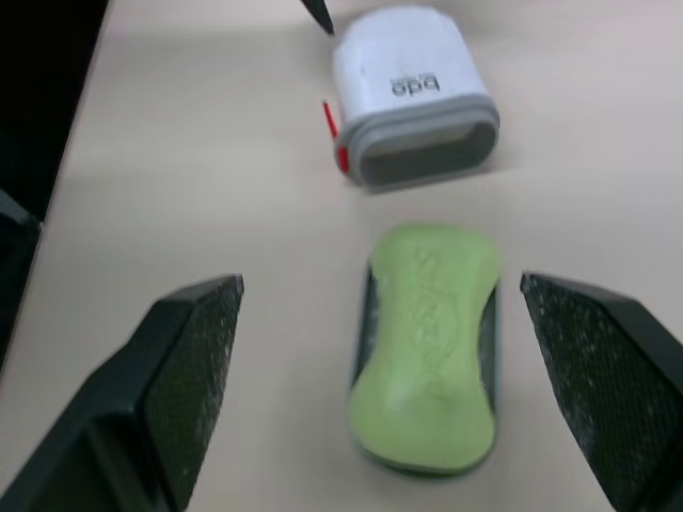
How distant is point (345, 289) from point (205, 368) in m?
0.113

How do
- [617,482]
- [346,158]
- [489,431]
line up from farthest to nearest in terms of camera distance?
[346,158] → [489,431] → [617,482]

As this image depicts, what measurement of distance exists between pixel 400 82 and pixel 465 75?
30 millimetres

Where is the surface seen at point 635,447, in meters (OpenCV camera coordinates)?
(0.046, 0.030, 0.065)

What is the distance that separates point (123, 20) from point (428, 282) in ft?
1.045

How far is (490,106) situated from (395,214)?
0.216ft

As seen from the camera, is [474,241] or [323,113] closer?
[474,241]

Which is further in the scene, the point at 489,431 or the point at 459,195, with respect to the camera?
the point at 459,195

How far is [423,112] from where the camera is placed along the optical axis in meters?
0.186

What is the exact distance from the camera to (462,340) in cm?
14.7

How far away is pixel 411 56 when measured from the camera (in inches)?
7.82

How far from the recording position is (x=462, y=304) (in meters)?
0.153

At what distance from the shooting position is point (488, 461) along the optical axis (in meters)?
0.144

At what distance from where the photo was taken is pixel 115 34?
0.308 metres

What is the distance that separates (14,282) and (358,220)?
0.180m

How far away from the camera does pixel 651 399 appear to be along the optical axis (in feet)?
0.199

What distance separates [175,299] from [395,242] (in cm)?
11.2

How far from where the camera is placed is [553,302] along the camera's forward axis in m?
0.088

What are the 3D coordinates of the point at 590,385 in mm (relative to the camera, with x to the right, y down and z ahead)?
(45, 23, 75)

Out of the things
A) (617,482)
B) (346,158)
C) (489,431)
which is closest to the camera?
(617,482)

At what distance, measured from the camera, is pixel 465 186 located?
0.696 feet

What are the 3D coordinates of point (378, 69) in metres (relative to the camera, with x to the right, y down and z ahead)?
(0.016, -0.088, 0.196)

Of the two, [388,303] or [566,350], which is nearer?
[566,350]
